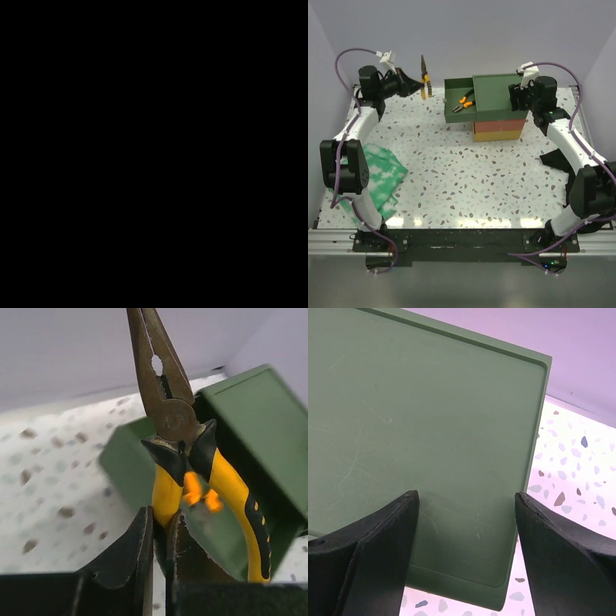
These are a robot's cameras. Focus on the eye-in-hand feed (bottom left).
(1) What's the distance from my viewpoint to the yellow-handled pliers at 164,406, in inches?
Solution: 4.8 in
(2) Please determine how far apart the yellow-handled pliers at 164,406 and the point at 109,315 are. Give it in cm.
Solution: 34.2 cm
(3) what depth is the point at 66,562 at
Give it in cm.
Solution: 37.4 cm
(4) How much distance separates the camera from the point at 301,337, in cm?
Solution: 73.0 cm
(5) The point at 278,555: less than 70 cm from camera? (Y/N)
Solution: Y
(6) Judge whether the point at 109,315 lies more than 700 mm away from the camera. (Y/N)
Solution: N
